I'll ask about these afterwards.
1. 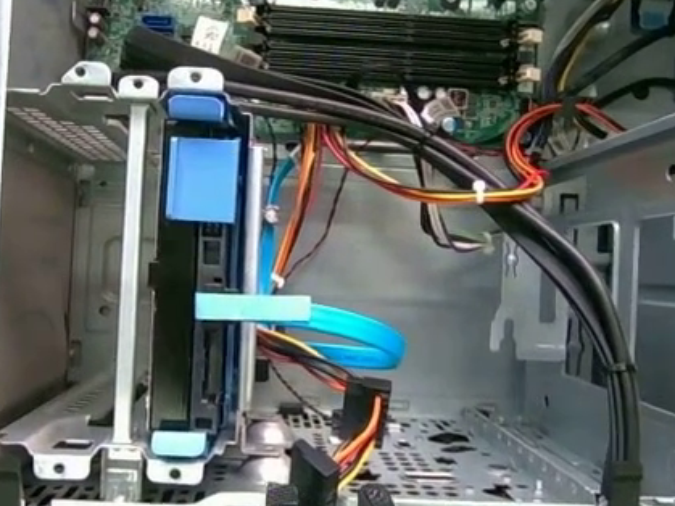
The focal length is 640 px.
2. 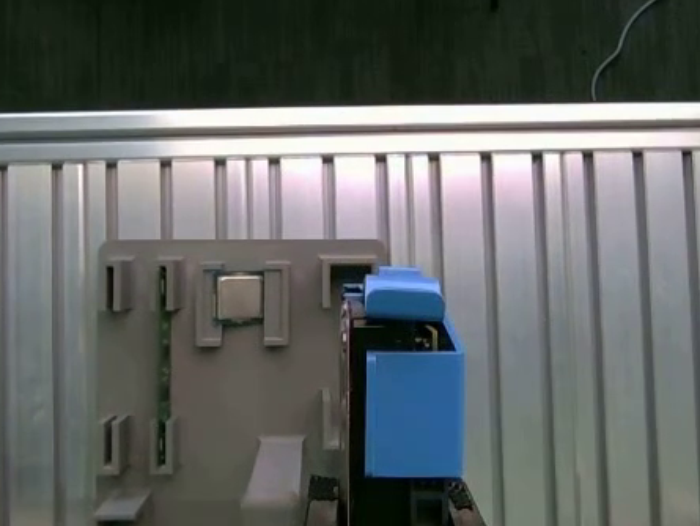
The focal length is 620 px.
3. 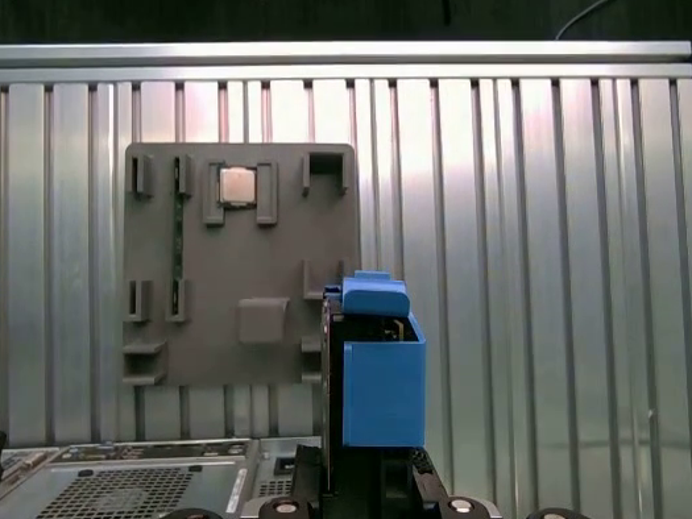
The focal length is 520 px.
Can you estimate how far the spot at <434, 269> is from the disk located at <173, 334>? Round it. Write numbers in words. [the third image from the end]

Twenty centimetres.

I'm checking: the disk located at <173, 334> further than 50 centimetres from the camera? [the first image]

No.

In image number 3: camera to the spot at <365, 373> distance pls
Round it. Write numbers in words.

Thirteen centimetres.

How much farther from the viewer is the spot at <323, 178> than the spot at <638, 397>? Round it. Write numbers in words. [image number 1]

Thirteen centimetres.

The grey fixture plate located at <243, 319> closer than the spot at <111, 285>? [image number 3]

Yes.

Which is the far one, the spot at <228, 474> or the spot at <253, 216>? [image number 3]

The spot at <253, 216>.

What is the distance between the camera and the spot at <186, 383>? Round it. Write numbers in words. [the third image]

Forty-six centimetres.

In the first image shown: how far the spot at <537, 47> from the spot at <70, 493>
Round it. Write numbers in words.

Thirty-one centimetres.

